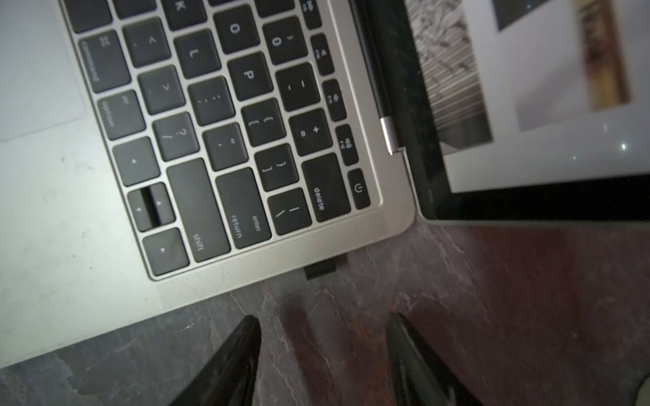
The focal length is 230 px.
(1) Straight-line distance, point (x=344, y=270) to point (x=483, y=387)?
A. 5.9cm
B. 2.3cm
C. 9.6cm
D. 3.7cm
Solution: C.
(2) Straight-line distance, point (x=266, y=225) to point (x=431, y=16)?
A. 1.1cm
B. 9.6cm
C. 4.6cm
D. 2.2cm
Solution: B.
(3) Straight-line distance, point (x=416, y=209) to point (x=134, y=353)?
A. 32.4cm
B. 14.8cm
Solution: B.
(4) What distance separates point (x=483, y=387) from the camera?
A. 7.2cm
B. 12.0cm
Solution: B.
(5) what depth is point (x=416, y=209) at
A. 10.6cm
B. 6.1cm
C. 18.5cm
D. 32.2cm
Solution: A.
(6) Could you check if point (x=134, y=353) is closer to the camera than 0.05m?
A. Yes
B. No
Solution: B.
